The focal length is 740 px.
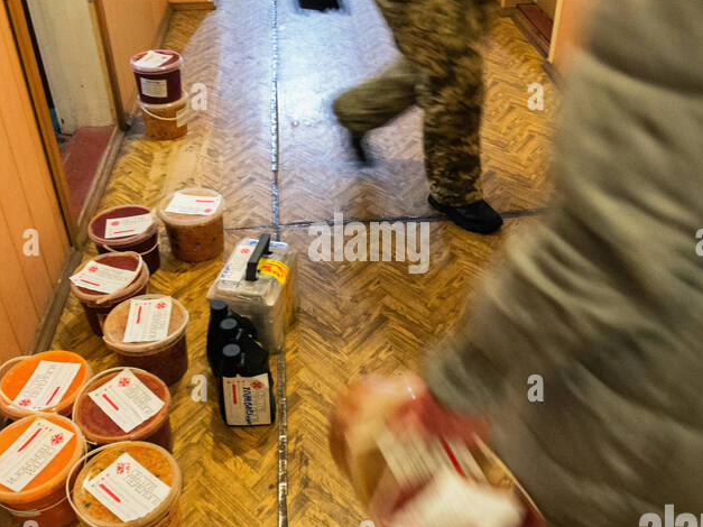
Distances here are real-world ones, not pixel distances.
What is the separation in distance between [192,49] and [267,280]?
2.48 metres

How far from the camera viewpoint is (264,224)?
2844 mm

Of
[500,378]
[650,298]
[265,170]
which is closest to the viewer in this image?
[650,298]

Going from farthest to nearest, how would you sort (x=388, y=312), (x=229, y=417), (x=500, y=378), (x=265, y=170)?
(x=265, y=170) > (x=388, y=312) > (x=229, y=417) > (x=500, y=378)

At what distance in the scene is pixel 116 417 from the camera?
185cm

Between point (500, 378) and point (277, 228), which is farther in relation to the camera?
point (277, 228)

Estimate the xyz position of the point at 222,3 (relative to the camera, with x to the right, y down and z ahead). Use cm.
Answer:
(-81, -162, 473)

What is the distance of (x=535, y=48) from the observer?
4.09 metres

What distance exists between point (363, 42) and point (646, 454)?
3.68 metres

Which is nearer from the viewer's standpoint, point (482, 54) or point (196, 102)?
point (482, 54)

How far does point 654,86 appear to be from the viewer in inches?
24.5

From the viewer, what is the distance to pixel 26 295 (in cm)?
224

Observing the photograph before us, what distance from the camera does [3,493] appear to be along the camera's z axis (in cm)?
167

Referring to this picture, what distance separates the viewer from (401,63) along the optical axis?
271 cm

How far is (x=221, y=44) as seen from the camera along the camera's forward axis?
166 inches

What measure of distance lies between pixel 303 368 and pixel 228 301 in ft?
1.07

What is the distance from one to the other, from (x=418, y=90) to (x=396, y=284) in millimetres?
715

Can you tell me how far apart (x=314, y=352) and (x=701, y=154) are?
69.7 inches

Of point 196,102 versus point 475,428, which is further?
point 196,102

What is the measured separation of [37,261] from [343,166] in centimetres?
131

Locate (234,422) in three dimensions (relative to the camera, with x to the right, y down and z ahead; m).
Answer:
(-0.32, 0.44, 2.03)

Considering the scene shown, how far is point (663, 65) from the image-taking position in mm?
610

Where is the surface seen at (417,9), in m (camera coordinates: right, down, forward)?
(0.21, -0.81, 2.40)
